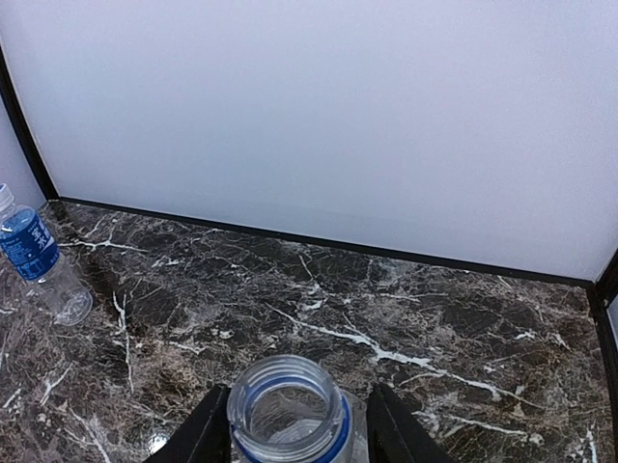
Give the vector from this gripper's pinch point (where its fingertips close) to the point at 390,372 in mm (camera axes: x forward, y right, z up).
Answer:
(209, 90, -88)

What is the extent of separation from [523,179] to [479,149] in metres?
0.070

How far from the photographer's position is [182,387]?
30.5cm

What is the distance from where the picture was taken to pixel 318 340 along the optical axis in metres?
0.341

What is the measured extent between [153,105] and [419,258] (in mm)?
448

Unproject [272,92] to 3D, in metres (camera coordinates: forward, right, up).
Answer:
(0.376, -0.033, 0.170)

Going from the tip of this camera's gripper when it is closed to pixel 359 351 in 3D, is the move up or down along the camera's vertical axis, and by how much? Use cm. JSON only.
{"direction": "down", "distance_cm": 7.2}

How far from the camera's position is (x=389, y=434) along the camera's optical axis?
73 millimetres

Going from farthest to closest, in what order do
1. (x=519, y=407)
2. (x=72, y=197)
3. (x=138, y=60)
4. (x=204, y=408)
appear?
(x=72, y=197) → (x=138, y=60) → (x=519, y=407) → (x=204, y=408)

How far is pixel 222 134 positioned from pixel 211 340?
0.896 feet

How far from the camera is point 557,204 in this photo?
1.070ft

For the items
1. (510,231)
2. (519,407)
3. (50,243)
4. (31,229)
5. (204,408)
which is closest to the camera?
(204,408)

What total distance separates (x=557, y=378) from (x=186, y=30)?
601mm

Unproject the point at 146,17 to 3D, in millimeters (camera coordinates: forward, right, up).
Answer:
(355, -211, 294)

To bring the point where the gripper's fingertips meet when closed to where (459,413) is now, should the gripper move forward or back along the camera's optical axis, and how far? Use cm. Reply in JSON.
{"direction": "forward", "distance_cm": 16.3}

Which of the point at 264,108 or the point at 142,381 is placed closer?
the point at 142,381

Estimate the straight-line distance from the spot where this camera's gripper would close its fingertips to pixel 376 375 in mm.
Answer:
239

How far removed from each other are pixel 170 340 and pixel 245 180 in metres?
0.247

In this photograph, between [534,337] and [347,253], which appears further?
[347,253]

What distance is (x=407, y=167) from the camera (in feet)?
1.240

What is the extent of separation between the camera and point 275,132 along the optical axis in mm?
410

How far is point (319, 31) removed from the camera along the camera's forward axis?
313 mm

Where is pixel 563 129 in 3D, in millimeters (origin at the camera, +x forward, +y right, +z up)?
(275, 292, 114)

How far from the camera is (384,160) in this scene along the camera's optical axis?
0.383 m

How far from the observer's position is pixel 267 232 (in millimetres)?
503

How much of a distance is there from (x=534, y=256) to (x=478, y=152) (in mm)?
180

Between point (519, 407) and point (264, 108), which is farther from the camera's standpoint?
point (264, 108)
